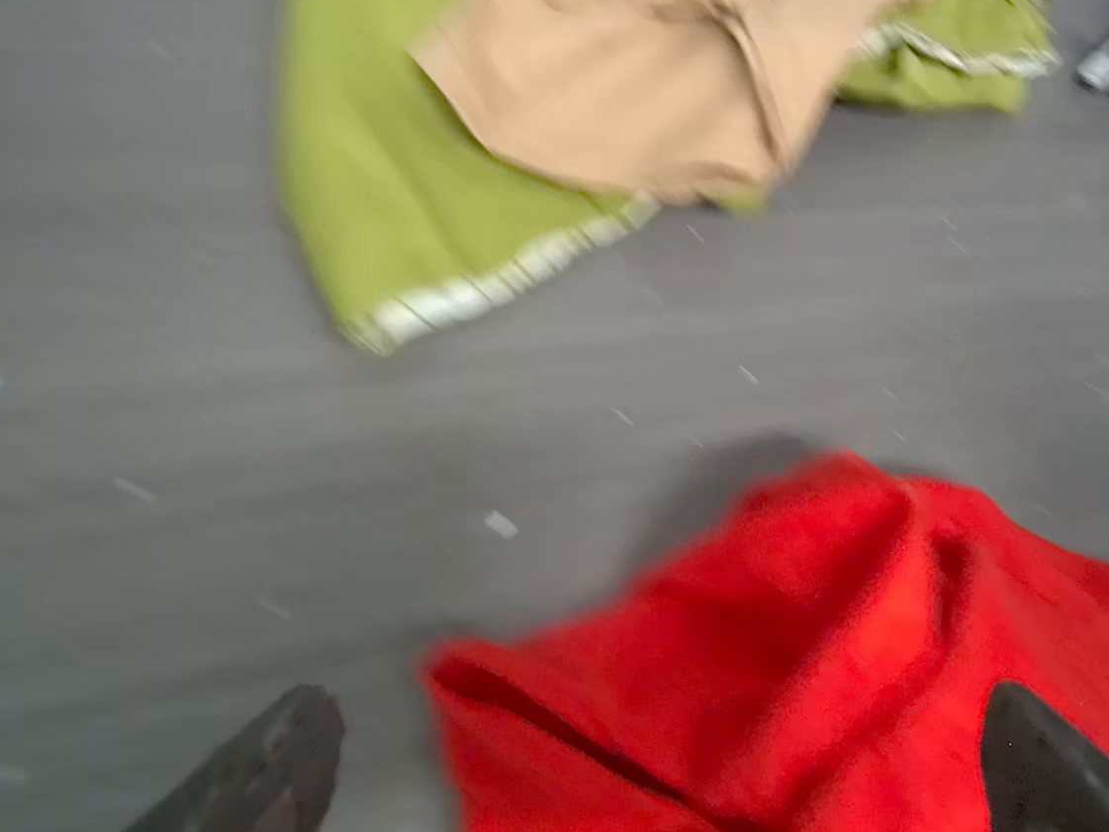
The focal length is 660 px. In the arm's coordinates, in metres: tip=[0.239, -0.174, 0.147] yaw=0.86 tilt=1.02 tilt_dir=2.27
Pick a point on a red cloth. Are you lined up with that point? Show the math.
Red cloth: at (819, 772)
Spot straight below the gripper: (542, 755)
Offset right in the picture ≈ 0.068 m
Offset up in the picture ≈ -0.005 m
Picture right, in the arm's axes = (cos(yaw), sin(yaw)) = (cos(0.86), sin(0.86)) = (0.652, 0.758)
Picture up, in the arm's axes = (-sin(yaw), cos(yaw)) = (-0.758, 0.652)
Move = offset right × picture right + offset up × picture up = 0.068 × (0.652, 0.758) + (-0.005) × (-0.758, 0.652) = (0.048, 0.048) m
Goal = tip + move = (0.239, -0.174) + (0.048, 0.048) = (0.287, -0.126) m
Distance to move = √(0.048² + 0.048²) = 0.068 m
Lined up (within 0.02 m)? 0.068 ≥ 0.02, so no
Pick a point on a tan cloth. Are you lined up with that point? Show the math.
Tan cloth: at (668, 13)
Spot straight below the gripper: (542, 755)
Offset right in the picture ≈ 0.033 m
Offset up in the picture ≈ 0.277 m
Picture right, in the arm's axes = (cos(yaw), sin(yaw)) = (cos(0.86), sin(0.86)) = (0.652, 0.758)
Picture up, in the arm's axes = (-sin(yaw), cos(yaw)) = (-0.758, 0.652)
Move = offset right × picture right + offset up × picture up = 0.033 × (0.652, 0.758) + 0.277 × (-0.758, 0.652) = (-0.188, 0.206) m
Goal = tip + move = (0.239, -0.174) + (-0.188, 0.206) = (0.051, 0.032) m
Distance to move = √((-0.188)² + 0.206²) = 0.279 m
Lined up (within 0.02 m)? 0.279 ≥ 0.02, so no
